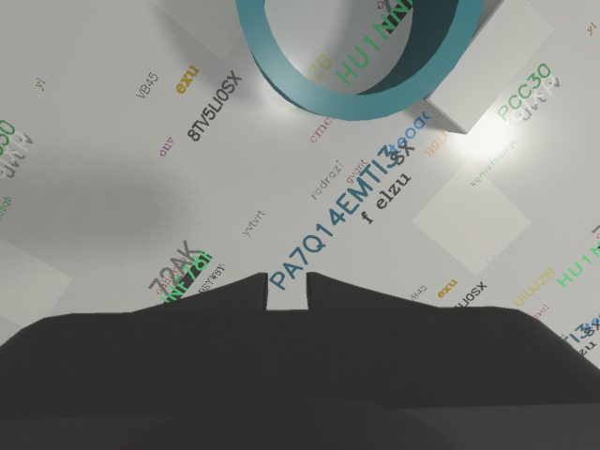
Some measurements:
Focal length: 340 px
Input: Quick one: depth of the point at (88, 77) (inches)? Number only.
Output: 6.9
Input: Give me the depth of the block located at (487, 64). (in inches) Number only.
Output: 6.5
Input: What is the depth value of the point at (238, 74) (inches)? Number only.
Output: 7.0
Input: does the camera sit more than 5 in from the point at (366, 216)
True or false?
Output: True.
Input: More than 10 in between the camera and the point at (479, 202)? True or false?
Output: False.
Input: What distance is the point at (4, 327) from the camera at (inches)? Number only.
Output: 8.5
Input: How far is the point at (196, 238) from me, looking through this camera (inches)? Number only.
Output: 8.2
